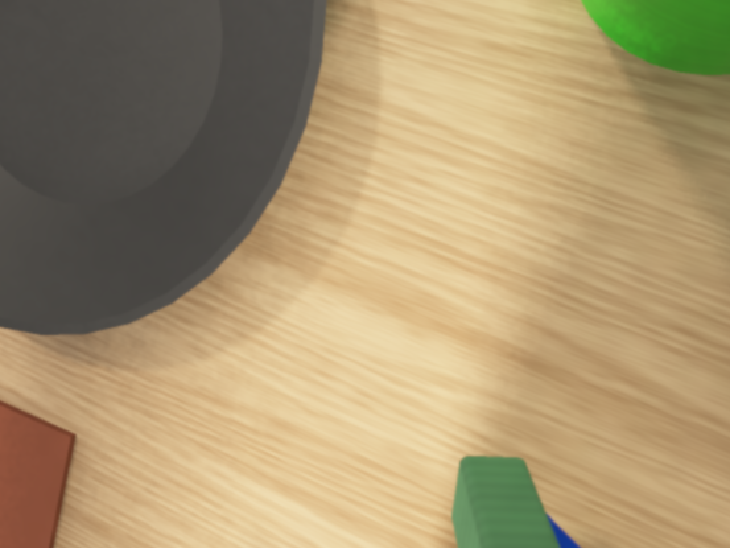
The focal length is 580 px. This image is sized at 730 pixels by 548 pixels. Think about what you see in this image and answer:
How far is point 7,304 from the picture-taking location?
159 mm

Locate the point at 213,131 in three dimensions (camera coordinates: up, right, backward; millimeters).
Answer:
(38, -41, -153)

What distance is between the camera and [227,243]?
138mm

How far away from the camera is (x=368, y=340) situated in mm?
156

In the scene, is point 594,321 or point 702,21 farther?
point 594,321

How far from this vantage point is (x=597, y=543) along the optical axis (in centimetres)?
14.7

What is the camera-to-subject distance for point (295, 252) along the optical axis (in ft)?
0.52

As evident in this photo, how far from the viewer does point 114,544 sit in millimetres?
184

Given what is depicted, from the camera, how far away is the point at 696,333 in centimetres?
13.6

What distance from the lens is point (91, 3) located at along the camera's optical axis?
16.1 cm

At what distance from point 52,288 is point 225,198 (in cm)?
5.9

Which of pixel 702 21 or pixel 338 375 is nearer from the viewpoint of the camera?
pixel 702 21

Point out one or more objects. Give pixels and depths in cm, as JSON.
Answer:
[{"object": "plate", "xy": [107, 127], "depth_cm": 16.4}]

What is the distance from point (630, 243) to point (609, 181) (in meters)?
0.01

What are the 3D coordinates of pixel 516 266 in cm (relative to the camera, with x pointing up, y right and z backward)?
(0.2, 3.8, -14.4)

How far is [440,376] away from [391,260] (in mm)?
33

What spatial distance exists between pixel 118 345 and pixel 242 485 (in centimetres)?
5.7
